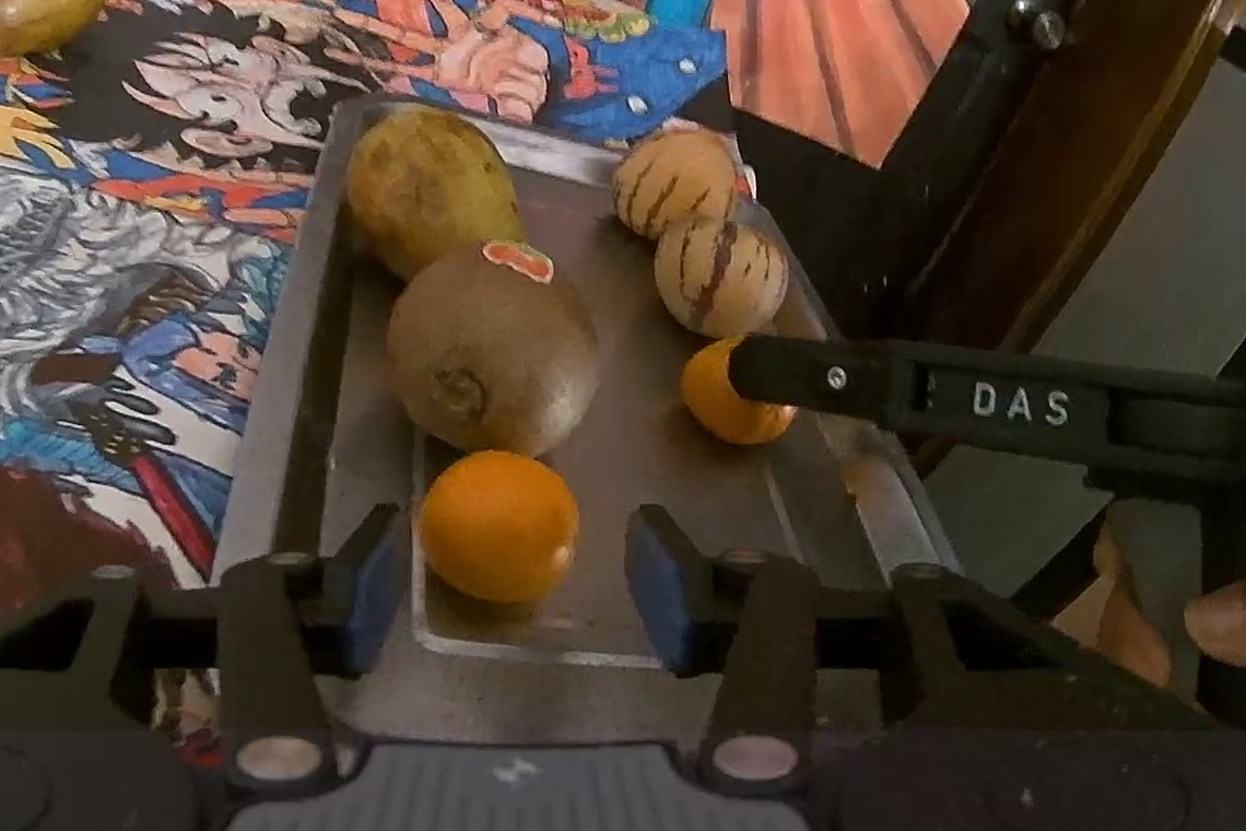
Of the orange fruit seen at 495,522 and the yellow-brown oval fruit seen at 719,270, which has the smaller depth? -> The orange fruit.
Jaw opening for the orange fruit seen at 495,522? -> Around 3.4cm.
